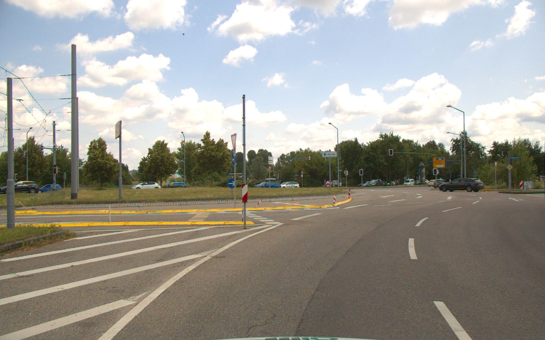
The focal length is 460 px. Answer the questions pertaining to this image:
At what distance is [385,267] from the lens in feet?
25.9

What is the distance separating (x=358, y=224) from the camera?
14.8 m

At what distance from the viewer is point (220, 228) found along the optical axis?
13.3m

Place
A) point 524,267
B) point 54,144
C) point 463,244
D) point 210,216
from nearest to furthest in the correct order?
1. point 524,267
2. point 463,244
3. point 210,216
4. point 54,144

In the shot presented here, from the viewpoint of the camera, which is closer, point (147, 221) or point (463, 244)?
point (463, 244)

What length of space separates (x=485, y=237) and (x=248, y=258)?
261 inches

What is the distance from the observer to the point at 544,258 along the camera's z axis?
8933mm

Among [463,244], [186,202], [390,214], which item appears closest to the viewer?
[463,244]

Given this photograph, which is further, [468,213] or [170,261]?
[468,213]

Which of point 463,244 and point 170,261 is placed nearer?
point 170,261

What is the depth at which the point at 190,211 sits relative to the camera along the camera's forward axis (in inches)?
740

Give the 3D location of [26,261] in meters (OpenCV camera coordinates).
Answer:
(-4.43, 1.60, 8.09)

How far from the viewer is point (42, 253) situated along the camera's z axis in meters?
8.98

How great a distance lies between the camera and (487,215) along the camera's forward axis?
1792 centimetres

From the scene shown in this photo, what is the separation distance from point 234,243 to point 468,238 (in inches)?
233

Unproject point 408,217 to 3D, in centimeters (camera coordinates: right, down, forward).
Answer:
(488, 178, 1695)

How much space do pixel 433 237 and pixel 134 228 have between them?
8.26 m

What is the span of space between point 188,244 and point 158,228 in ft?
10.5

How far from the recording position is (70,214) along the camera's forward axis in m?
17.9

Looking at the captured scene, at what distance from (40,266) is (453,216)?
14706 mm

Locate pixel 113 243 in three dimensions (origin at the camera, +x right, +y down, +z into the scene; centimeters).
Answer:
(-365, 163, 1023)

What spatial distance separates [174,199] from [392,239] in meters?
15.6

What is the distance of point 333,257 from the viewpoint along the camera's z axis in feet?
29.0
